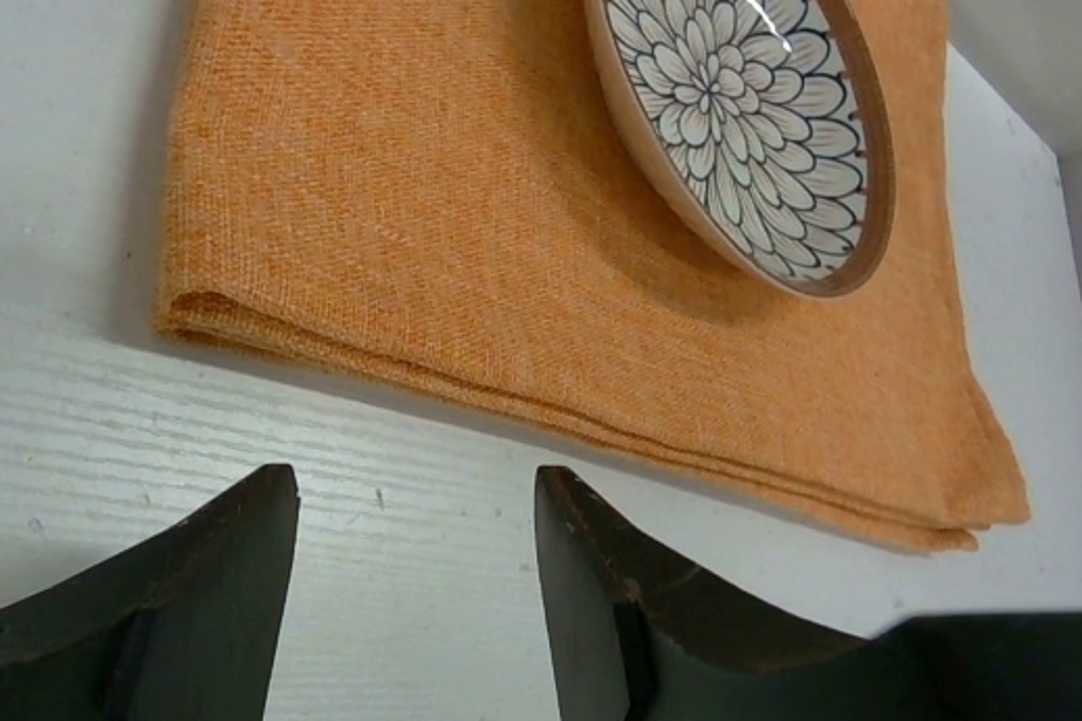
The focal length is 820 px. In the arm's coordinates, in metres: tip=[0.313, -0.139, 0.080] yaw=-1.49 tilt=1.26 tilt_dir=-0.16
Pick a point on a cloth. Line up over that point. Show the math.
Cloth: pixel (408, 203)
Going straight down, the gripper lands at: (260, 528)
Gap right in the image ~ 0.033 m
Gap up in the image ~ 0.096 m
Image right, in the arm's axes = (cos(yaw), sin(yaw)) = (cos(-1.49), sin(-1.49)) = (0.081, -0.997)
Image up, in the arm's axes = (-sin(yaw), cos(yaw)) = (0.997, 0.081)
Move = gap right * image right + gap up * image up = 0.033 * (0.081, -0.997) + 0.096 * (0.997, 0.081) = (0.098, -0.025) m
Goal = tip + move = (0.313, -0.139) + (0.098, -0.025) = (0.411, -0.164) m
Distance to move = sqrt(0.098**2 + (-0.025)**2) = 0.101 m
Lined up before moving (within 0.02 m)? 0.101 >= 0.02, so no
